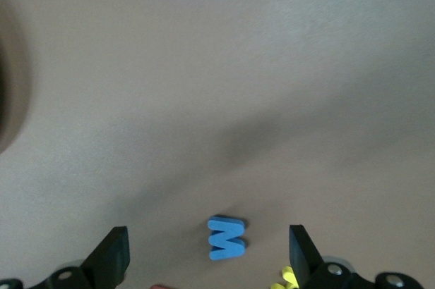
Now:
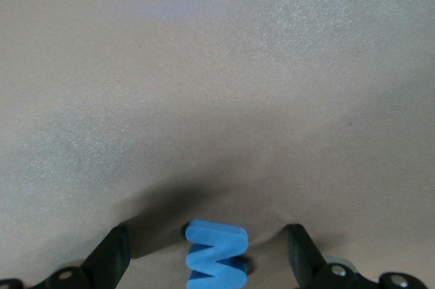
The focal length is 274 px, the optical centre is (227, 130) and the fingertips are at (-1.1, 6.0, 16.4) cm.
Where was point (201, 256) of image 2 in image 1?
[217, 237]
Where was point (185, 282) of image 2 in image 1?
[208, 252]
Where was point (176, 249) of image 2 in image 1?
[202, 232]
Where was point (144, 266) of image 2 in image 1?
[177, 240]
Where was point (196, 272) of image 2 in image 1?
[214, 246]
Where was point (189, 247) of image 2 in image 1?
[210, 232]
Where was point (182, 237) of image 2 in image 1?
[206, 226]
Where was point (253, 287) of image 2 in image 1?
[248, 255]
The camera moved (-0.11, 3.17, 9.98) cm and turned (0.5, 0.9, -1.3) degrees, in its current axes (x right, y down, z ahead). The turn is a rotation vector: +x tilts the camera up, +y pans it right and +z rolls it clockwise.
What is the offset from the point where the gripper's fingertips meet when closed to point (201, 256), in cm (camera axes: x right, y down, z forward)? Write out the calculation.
Same point in image 1: (217, 237)
Lens distortion: small
Corrected for the turn = (217, 237) rotated by (-0.5, -0.9, 1.3) degrees = (210, 240)
Parallax in y = 240 - 256 = -16 px
Pixels from centre = 240 - 130 = 110 px
Depth = (focal length · move down - pixels from centre · move ahead) / parallax = (274 · 3.17 - 110 · 9.98) / (-16) = (868.58 - 1097.8) / (-16) = -229.22 / (-16) = 14.3 cm
Right of the camera = (x - centre x) · depth / focal length = (201 - 227) · 14.3 / 274 = -1.4 cm
Down from the camera = (y - centre y) · depth / focal length = (256 - 130) · 14.3 / 274 = 6.6 cm
Offset = (right, down, depth) - fingertips = (-1.4, 6.6, 14.3) - (-1.1, 6.0, 16.4) = (-0.3, 0.6, -2.1) cm
If I closed now, would that point be between the fingertips? yes
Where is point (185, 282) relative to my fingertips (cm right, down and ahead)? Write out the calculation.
Same point in image 1: (208, 252)
Lens distortion: small
Corrected for the turn = (208, 252) rotated by (-0.5, -0.9, 1.3) degrees = (201, 255)
Parallax in y = 255 - 282 = -27 px
Pixels from centre = 255 - 130 = 125 px
Depth = (focal length · move down - pixels from centre · move ahead) / parallax = (274 · 3.17 - 125 · 9.98) / (-27) = (868.58 - 1247.5) / (-27) = -378.92 / (-27) = 14.0 cm
Right of the camera = (x - centre x) · depth / focal length = (185 - 227) · 14.0 / 274 = -2.1 cm
Down from the camera = (y - centre y) · depth / focal length = (282 - 130) · 14.0 / 274 = 7.8 cm
Offset = (right, down, depth) - fingertips = (-2.1, 7.8, 14.0) - (-1.1, 6.0, 16.4) = (-1.0, 1.8, -2.4) cm
If I closed now, would that point be between the fingertips? maybe
